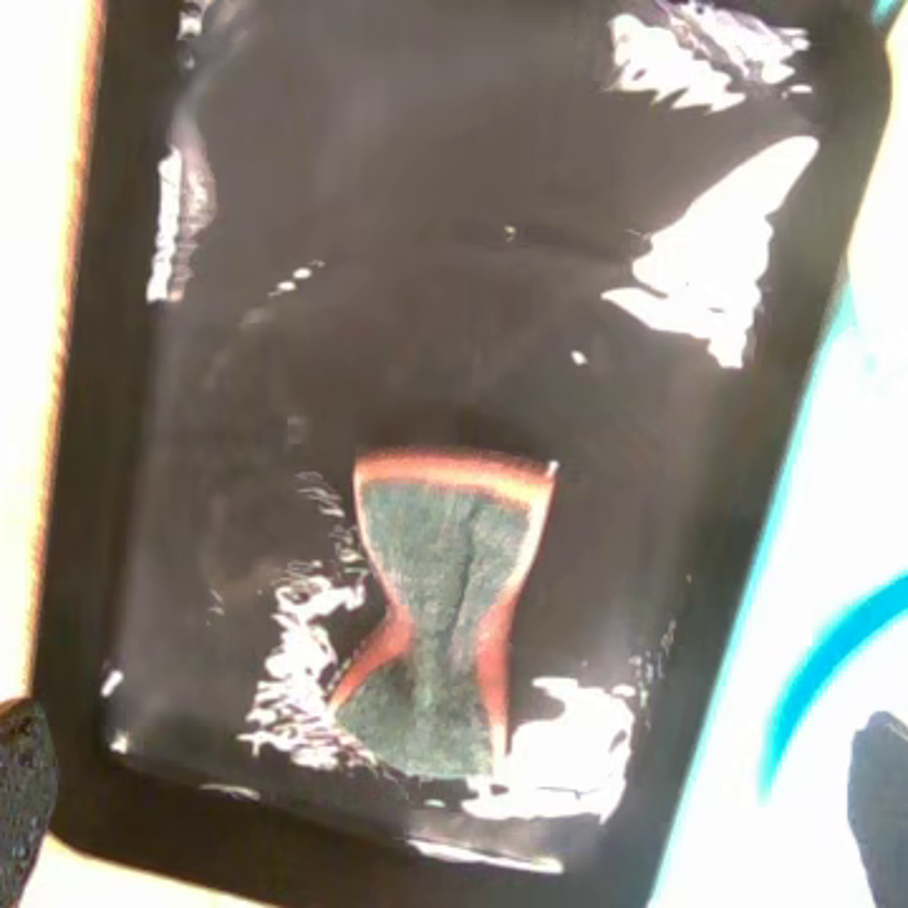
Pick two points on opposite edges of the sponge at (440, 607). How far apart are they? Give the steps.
Real size: about 9.7 cm
Opposite edges: (422, 774), (457, 453)
Apparent size = sqrt((457 - 422)^2 + (774 - 453)^2) = 323 px
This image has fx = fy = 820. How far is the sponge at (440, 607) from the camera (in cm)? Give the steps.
Depth = focal length * real size / apparent size = 820 * 9.7 / 323 = 24.6 cm
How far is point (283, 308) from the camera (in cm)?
23.9
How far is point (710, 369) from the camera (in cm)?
22.7
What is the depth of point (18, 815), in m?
0.088
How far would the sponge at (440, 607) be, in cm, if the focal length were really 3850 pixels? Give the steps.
Depth = focal length * real size / apparent size = 3850 * 9.7 / 323 = 115.6 cm
